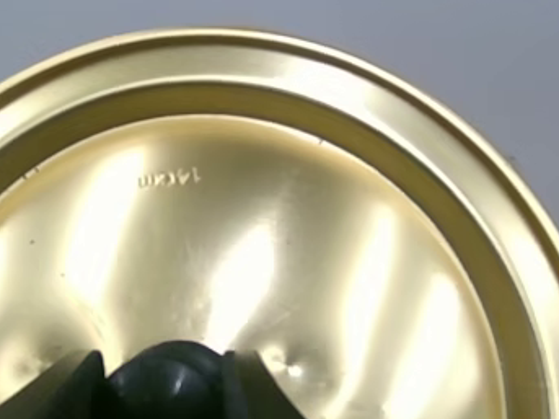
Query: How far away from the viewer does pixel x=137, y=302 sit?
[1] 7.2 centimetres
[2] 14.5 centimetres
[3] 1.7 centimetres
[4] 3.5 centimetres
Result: 2
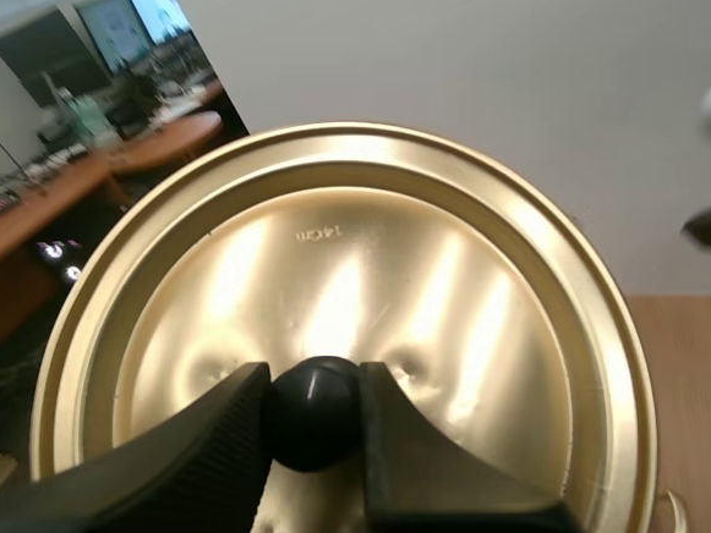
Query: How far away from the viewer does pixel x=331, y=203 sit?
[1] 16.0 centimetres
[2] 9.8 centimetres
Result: 1
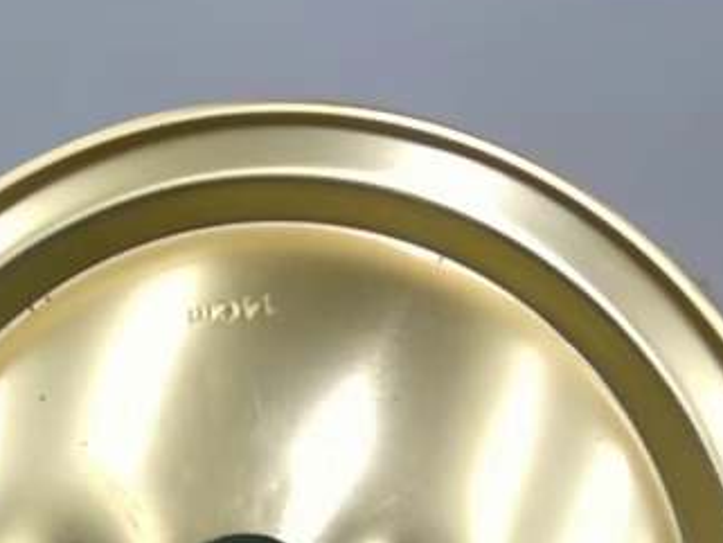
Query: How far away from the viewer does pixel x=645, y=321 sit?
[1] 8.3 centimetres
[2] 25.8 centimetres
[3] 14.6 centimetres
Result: 3
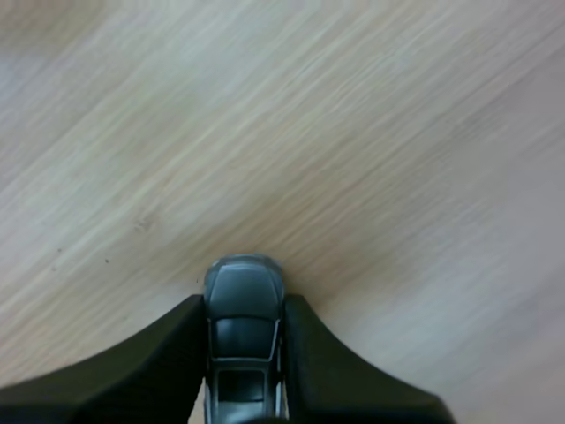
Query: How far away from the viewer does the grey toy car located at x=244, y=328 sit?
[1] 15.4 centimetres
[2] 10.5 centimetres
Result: 2
